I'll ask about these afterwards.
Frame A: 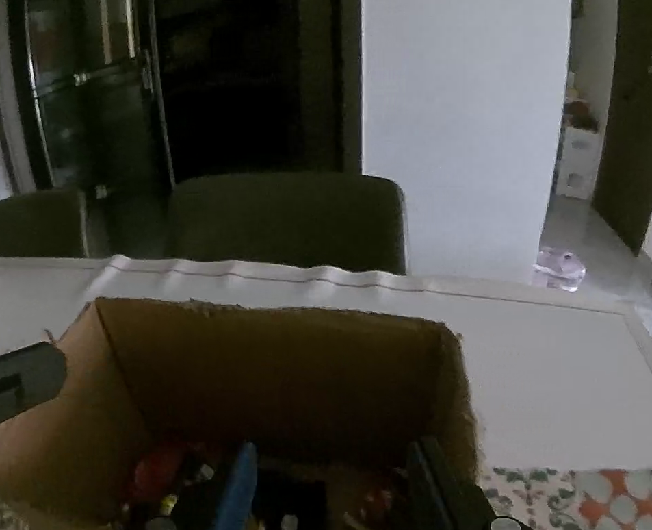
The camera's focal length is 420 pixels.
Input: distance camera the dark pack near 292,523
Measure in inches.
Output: Approximately 9.4 inches
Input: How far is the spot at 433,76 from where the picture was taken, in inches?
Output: Approximately 43.6 inches
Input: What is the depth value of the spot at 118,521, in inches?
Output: Approximately 9.5 inches
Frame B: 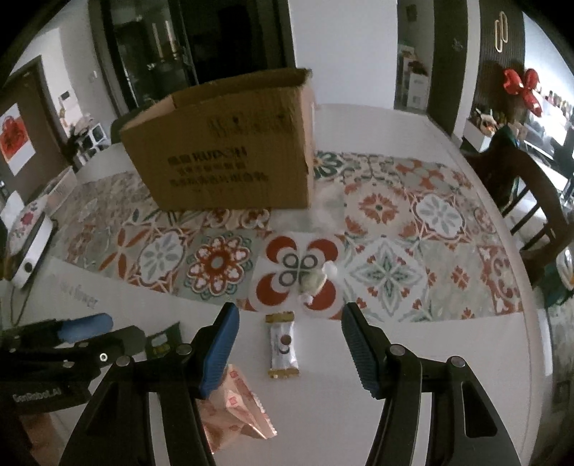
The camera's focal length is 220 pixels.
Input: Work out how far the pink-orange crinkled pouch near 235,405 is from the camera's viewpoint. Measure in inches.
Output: Approximately 4.8 inches
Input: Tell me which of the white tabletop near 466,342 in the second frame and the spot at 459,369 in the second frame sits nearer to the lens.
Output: The spot at 459,369 in the second frame
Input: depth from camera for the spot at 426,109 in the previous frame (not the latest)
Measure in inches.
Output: Approximately 45.7 inches
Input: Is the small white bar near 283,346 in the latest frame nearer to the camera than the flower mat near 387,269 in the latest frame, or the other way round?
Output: The small white bar
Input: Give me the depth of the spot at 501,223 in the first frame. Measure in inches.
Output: Approximately 50.8 inches
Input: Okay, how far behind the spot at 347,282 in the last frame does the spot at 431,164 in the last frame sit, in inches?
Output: Approximately 4.4 inches
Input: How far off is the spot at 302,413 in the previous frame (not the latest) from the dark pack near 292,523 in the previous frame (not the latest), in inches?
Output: Approximately 3.0 inches
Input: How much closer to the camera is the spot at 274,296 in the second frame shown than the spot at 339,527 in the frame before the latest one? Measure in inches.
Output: 1.5 inches
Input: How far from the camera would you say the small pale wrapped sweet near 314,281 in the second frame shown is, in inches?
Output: Approximately 7.9 inches
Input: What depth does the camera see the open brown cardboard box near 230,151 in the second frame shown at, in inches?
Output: Approximately 8.2 inches
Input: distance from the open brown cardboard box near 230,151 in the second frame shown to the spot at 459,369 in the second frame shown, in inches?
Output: Approximately 9.7 inches
